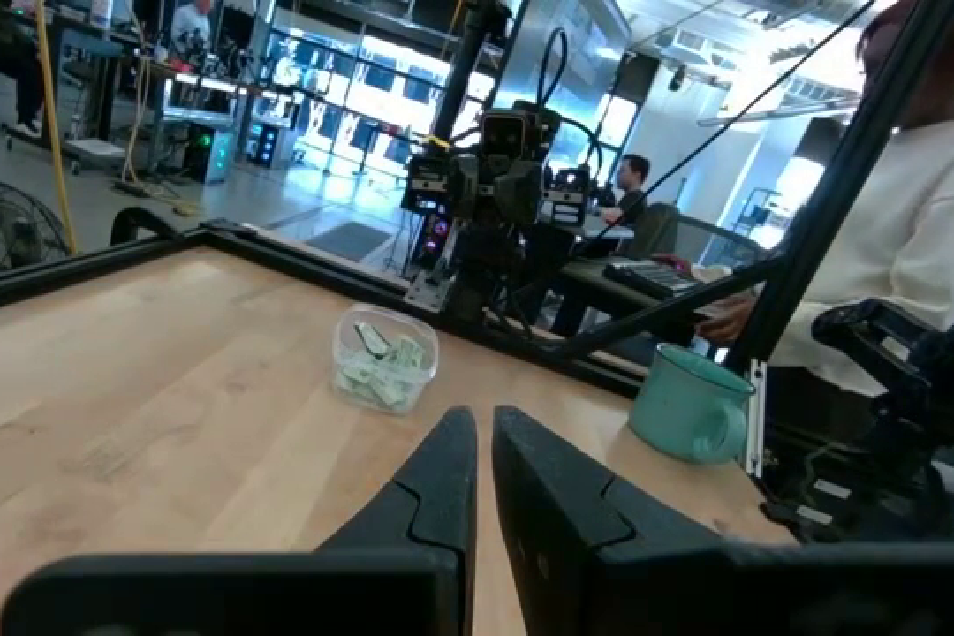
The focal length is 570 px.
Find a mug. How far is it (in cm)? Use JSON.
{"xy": [688, 414], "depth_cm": 59.7}
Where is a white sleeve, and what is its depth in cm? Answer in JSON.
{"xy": [942, 257], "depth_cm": 78.3}
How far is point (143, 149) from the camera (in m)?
4.518
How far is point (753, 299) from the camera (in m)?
0.746
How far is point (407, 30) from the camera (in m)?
4.777
